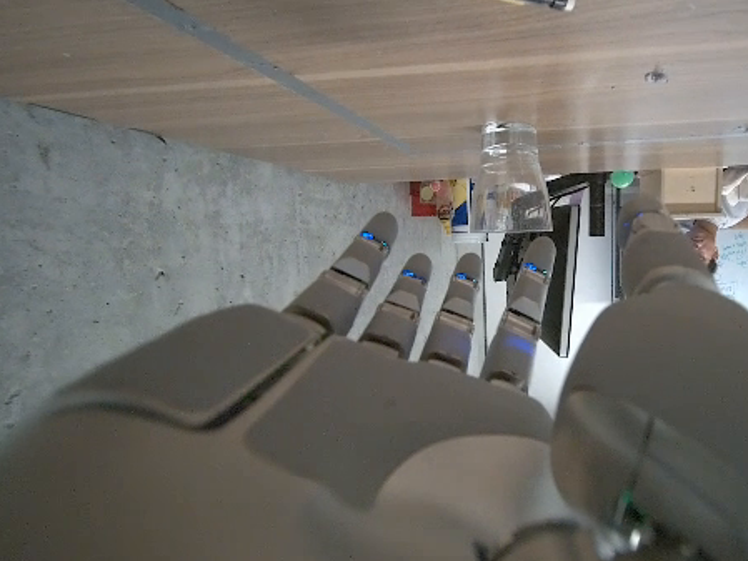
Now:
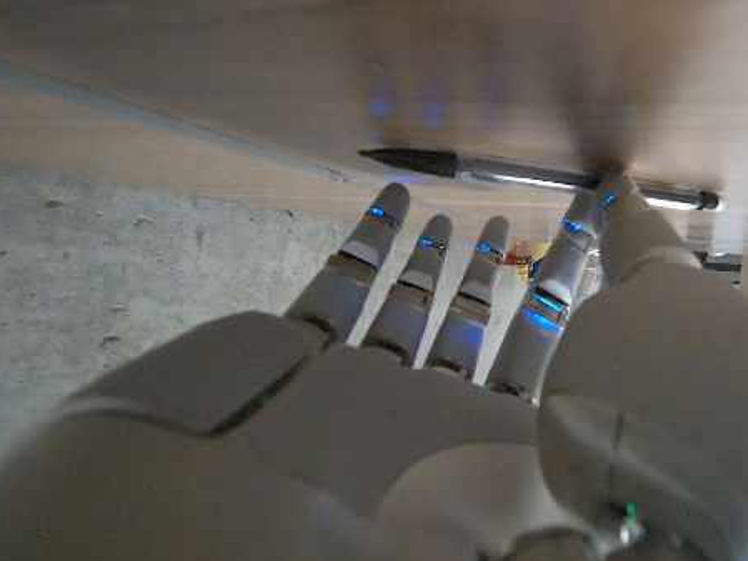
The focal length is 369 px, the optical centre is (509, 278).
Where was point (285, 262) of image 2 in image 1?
[164, 194]
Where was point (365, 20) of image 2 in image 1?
out of view
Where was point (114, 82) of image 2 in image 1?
out of view
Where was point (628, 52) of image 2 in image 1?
out of view
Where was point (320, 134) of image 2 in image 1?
out of view
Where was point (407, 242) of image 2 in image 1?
[312, 186]
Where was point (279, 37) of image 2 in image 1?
out of view
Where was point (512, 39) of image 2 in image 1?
out of view
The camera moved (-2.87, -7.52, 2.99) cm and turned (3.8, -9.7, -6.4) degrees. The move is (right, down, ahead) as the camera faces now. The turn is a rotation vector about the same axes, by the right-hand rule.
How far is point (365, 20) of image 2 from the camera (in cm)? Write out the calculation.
Same point in image 1: out of view, so can't triangulate
Depth: about 6.0 cm
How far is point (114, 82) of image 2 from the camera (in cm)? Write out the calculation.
Same point in image 1: out of view, so can't triangulate
Depth: about 9.2 cm
